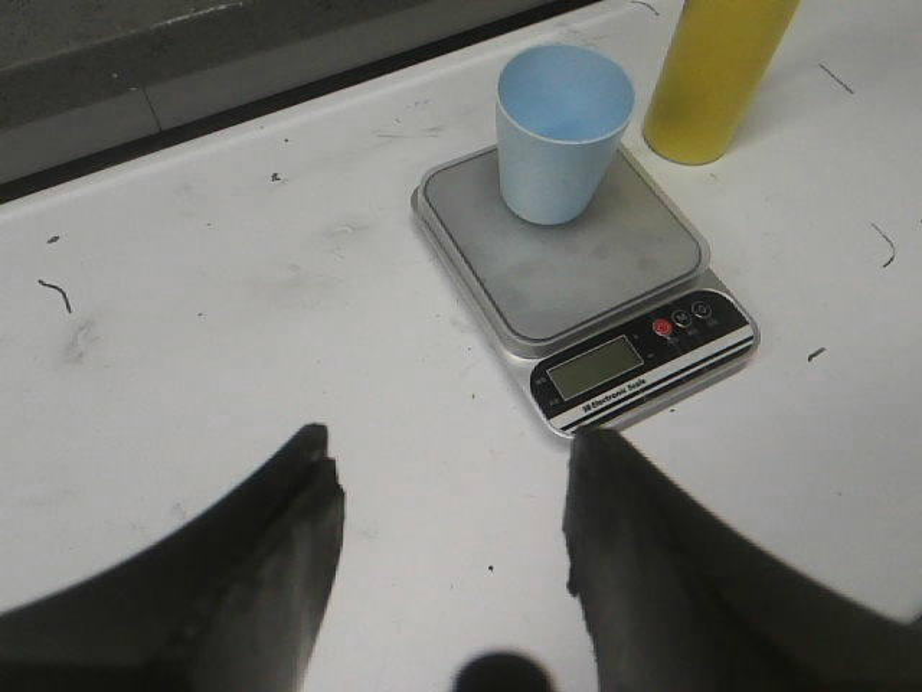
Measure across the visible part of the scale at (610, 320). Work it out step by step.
True size ≈ 14.4 cm
Edges: (486, 329), (677, 212)
Size in the image = √((677 - 486)² + (329 - 212)²) = 224 px
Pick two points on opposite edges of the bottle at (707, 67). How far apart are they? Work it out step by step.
True size ≈ 6.2 cm
Edges: (670, 49), (755, 91)
Size in the image = √((755 - 670)² + (91 - 49)²) = 95 px
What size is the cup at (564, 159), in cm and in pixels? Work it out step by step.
True size ≈ 9.8 cm
Edges: (564, 45), (564, 221)
Size in the image = 221 - 45 = 176 px
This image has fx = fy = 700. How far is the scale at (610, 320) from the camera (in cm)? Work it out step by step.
Distance from the camera = focal length · true size / size in the image = 700 · 14.4 / 224 = 45.0 cm
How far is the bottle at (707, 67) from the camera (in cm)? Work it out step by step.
Distance from the camera = focal length · true size / size in the image = 700 · 6.2 / 95 = 45.7 cm
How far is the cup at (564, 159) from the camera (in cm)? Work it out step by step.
Distance from the camera = focal length · true size / size in the image = 700 · 9.8 / 176 = 39.0 cm
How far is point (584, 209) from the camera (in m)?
0.44
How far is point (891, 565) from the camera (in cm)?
37.2
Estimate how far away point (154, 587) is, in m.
0.07
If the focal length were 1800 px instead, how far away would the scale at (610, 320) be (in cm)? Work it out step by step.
Distance from the camera = focal length · true size / size in the image = 1800 · 14.4 / 224 = 115.7 cm
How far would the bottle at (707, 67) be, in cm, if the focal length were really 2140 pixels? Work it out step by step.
Distance from the camera = focal length · true size / size in the image = 2140 · 6.2 / 95 = 139.7 cm
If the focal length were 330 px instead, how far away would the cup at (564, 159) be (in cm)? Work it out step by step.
Distance from the camera = focal length · true size / size in the image = 330 · 9.8 / 176 = 18.4 cm
